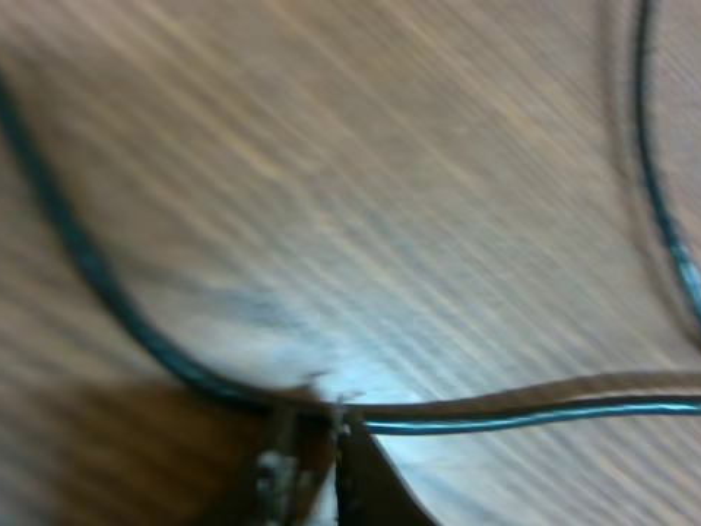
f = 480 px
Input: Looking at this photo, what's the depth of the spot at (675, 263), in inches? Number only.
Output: 5.8
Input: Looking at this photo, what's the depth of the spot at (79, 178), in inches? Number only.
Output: 3.5
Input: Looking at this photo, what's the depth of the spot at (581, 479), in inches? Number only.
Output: 4.9
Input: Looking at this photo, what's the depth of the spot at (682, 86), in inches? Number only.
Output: 6.3
